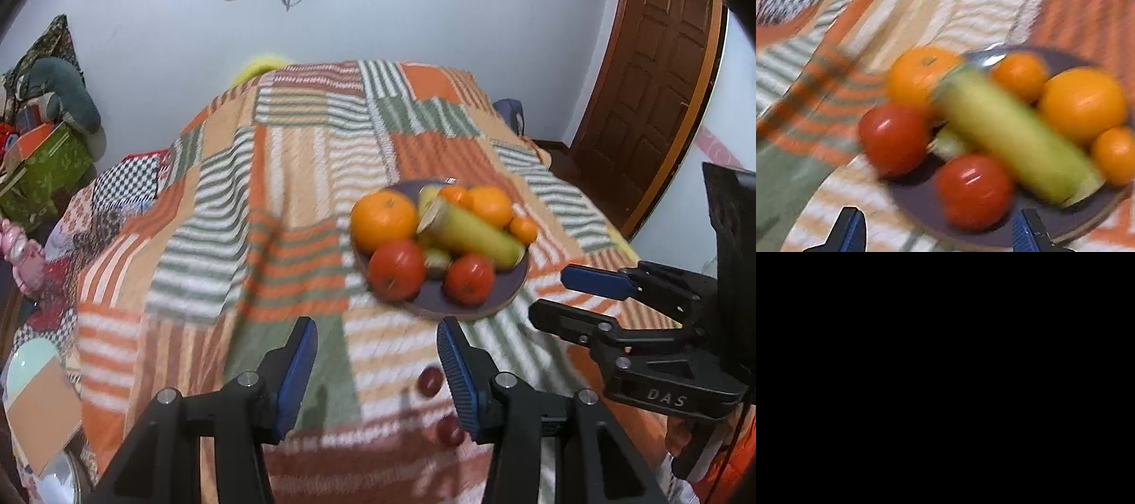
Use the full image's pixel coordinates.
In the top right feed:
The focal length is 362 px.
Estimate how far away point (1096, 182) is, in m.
0.194
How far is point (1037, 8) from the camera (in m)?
0.364
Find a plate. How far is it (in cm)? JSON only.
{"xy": [994, 242], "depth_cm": 20.1}
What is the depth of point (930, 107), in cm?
25.3
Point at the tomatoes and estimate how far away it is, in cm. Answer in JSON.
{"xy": [974, 190], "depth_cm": 19.7}
